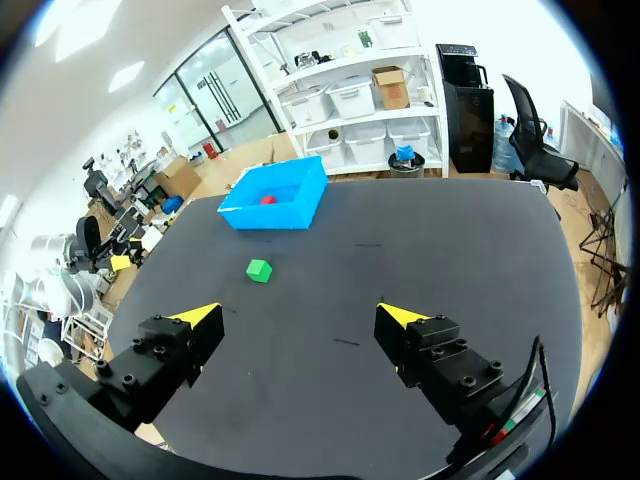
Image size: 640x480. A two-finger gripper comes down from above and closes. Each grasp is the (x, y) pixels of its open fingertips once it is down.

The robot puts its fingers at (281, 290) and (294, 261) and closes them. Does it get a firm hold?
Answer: No

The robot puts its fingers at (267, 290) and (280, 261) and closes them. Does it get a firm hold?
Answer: No

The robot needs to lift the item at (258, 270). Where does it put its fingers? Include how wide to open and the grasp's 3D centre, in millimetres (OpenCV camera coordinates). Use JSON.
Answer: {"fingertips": [[255, 287], [268, 260]], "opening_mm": 60, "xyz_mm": [-83, 73, 374]}

